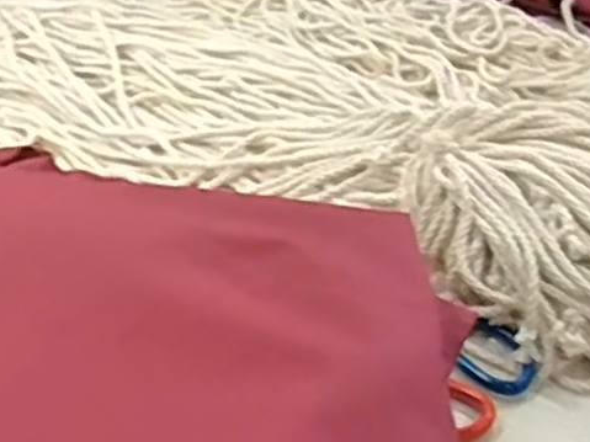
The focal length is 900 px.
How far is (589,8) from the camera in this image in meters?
1.007

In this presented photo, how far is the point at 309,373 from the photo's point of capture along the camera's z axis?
33.9 centimetres

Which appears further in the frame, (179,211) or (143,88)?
(143,88)

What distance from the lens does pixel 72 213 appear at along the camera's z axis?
1.382 ft

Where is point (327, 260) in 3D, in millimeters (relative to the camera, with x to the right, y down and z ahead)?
(15, 18, 413)

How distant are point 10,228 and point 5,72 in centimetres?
62.7

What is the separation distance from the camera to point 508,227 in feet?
2.111

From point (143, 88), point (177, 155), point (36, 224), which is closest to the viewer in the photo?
point (36, 224)

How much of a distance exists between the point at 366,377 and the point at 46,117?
668 mm

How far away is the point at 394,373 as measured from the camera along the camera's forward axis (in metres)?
0.359

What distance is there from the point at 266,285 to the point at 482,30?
0.679 m

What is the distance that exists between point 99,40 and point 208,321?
2.274ft

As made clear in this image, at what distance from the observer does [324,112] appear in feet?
2.779

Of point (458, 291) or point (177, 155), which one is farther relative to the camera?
point (177, 155)

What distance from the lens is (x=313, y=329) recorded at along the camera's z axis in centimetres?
36.3

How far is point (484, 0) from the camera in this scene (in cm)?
103.0

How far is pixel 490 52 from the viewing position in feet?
3.150

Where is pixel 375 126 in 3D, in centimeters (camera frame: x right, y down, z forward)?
(7.1, -8.3, 78.5)

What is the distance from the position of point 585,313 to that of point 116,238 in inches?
13.78

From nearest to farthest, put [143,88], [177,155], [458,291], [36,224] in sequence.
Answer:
[36,224] → [458,291] → [177,155] → [143,88]

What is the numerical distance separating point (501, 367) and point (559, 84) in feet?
1.174

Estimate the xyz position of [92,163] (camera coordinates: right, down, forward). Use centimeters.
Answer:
(-18.8, -5.5, 87.3)

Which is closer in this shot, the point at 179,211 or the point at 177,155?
the point at 179,211
